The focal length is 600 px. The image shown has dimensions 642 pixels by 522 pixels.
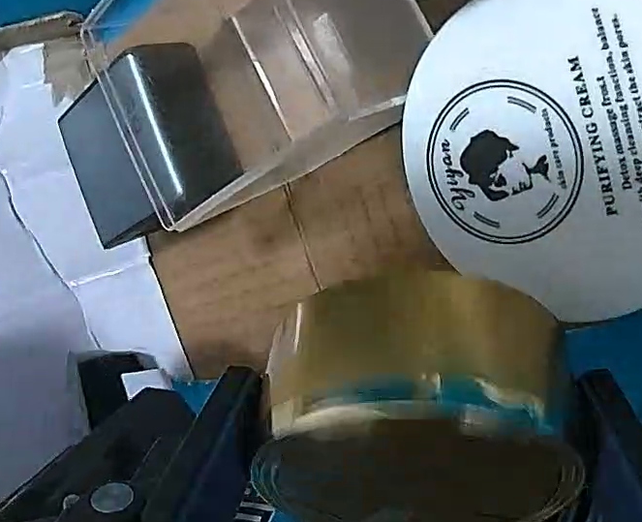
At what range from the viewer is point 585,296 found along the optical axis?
0.103 m

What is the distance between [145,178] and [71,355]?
0.102m

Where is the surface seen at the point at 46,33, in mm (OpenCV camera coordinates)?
(-117, -90, 216)

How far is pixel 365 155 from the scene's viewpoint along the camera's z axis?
0.173 m

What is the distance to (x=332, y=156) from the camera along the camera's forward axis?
177 mm

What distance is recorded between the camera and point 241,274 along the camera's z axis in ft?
0.716

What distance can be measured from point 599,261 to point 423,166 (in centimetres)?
4.0

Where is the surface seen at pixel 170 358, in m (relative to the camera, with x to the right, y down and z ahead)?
(-0.066, 0.043, 0.254)

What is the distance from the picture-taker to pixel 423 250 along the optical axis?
0.171 metres

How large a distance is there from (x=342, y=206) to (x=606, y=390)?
0.106 metres

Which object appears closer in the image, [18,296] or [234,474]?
[234,474]

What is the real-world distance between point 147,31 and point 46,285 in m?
0.114

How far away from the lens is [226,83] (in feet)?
0.639

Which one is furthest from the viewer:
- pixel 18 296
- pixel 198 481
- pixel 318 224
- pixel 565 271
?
pixel 18 296

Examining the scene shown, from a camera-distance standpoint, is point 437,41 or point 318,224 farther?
point 318,224

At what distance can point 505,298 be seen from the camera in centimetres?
9.7

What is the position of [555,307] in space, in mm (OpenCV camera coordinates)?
(44, 9, 107)

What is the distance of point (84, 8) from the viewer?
20.8 centimetres

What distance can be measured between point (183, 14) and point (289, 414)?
0.157 metres

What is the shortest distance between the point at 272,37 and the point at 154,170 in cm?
5.6

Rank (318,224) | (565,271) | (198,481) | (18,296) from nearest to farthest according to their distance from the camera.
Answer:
(198,481) < (565,271) < (318,224) < (18,296)

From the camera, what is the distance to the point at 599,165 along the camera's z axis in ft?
0.309

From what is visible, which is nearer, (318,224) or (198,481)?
(198,481)
